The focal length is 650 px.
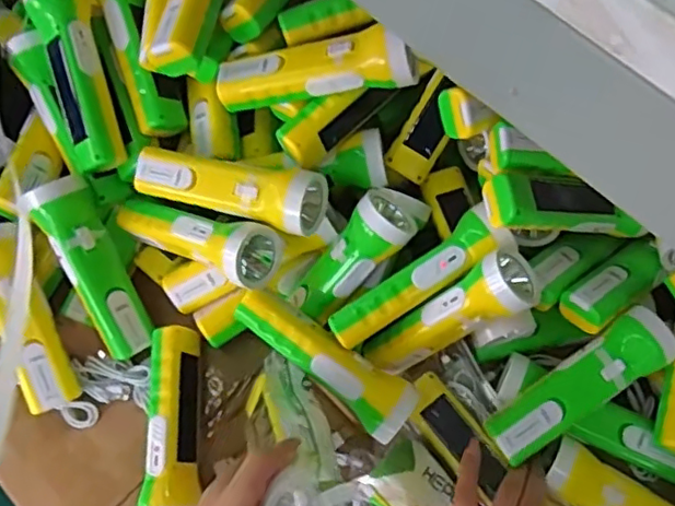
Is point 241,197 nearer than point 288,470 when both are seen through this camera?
No

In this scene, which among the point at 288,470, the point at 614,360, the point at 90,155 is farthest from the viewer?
the point at 90,155

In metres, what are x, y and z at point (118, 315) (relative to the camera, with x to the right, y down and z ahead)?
(-0.195, 0.056, 0.593)

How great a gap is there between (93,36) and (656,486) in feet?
2.064

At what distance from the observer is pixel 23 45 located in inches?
23.22

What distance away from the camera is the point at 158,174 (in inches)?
22.05

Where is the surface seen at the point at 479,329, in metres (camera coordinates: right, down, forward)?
(0.121, 0.065, 0.544)

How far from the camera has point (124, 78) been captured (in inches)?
23.35

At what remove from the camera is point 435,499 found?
0.516 metres

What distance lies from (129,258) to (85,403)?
139mm

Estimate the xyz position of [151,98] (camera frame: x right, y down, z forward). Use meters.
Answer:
(-0.164, -0.137, 0.581)

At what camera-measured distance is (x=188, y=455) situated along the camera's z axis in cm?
56.2

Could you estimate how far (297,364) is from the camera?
531mm

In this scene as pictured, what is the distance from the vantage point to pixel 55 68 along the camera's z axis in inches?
22.94

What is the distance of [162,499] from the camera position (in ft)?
1.776

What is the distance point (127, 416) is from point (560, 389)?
1.273 ft

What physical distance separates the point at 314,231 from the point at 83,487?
31.0cm

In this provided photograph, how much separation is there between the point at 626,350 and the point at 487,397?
125 mm

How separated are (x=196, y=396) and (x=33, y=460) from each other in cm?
15.5

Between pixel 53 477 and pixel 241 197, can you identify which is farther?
pixel 53 477

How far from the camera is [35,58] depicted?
1.952ft

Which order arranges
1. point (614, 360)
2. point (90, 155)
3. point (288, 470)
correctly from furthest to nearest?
1. point (90, 155)
2. point (614, 360)
3. point (288, 470)

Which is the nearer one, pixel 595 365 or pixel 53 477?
pixel 595 365
